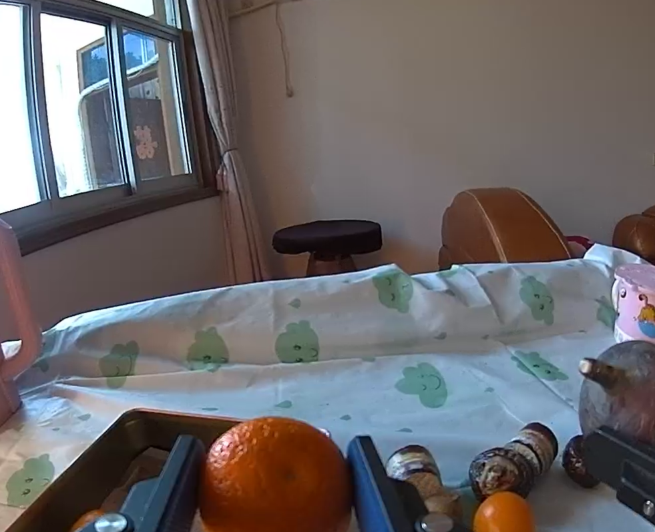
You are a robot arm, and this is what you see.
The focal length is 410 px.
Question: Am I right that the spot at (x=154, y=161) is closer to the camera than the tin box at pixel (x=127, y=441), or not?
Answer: No

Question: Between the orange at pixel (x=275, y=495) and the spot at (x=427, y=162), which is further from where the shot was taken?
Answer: The spot at (x=427, y=162)

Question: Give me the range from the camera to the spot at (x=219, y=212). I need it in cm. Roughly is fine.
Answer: 234 cm

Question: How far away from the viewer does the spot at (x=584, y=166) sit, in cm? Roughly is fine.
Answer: 218 cm

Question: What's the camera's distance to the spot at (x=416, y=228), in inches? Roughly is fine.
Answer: 98 in

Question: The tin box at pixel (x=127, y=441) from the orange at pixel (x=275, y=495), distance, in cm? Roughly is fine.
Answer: 21 cm

